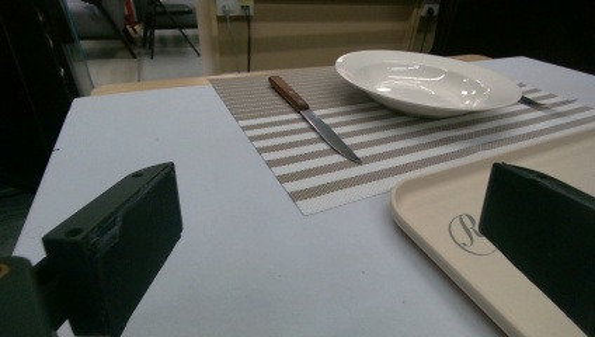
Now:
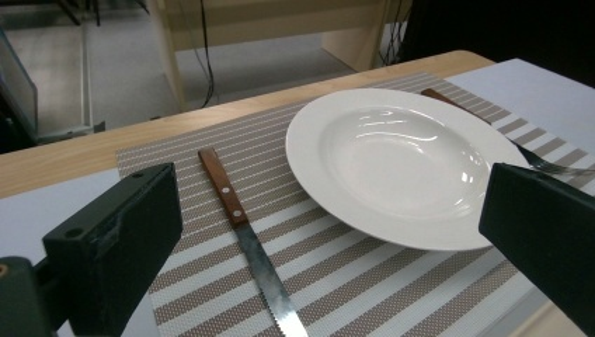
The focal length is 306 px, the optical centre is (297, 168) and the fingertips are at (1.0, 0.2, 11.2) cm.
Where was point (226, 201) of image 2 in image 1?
[292, 97]
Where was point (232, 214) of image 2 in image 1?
[297, 102]
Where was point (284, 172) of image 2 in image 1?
[333, 93]
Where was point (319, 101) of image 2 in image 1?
[355, 54]
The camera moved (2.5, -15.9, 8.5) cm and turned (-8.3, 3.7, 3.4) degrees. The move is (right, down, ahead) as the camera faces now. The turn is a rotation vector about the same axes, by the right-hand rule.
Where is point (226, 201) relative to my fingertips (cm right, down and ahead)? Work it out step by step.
Same point in image 1: (292, 97)
Lens distortion: small
Corrected for the turn = (292, 97) rotated by (8.3, -3.7, -3.4) degrees = (266, 49)
Disparity in y = 49 - 201 = -152 px
Pixels from centre = 49 - 168 = -119 px
Depth = (focal length * move down - pixels from centre * move ahead) / disparity = (306 * (-15.9) - (-119) * 8.5) / (-152) = (-4865.4 - (-1011.5)) / (-152) = -3853.9 / (-152) = 25.4 cm
Right of the camera = (x - centre x) * depth / focal length = (226 - 297) * 25.4 / 306 = -5.9 cm
Down from the camera = (y - centre y) * depth / focal length = (201 - 168) * 25.4 / 306 = 2.7 cm
Offset = (right, down, depth) - fingertips = (-5.9, 2.7, 25.4) - (1.0, 0.2, 11.2) = (-6.9, 2.5, 14.2) cm
Would closing now pinch that exact spot? no
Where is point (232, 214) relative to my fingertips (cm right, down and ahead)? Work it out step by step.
Same point in image 1: (297, 102)
Lens distortion: small
Corrected for the turn = (297, 102) rotated by (8.3, -3.7, -3.4) degrees = (271, 54)
Disparity in y = 54 - 214 = -160 px
Pixels from centre = 54 - 168 = -114 px
Depth = (focal length * move down - pixels from centre * move ahead) / disparity = (306 * (-15.9) - (-114) * 8.5) / (-160) = (-4865.4 - (-969)) / (-160) = -3896.4 / (-160) = 24.4 cm
Right of the camera = (x - centre x) * depth / focal length = (232 - 297) * 24.4 / 306 = -5.2 cm
Down from the camera = (y - centre y) * depth / focal length = (214 - 168) * 24.4 / 306 = 3.7 cm
Offset = (right, down, depth) - fingertips = (-5.2, 3.7, 24.4) - (1.0, 0.2, 11.2) = (-6.2, 3.5, 13.2) cm
Would closing now pinch that exact spot? no
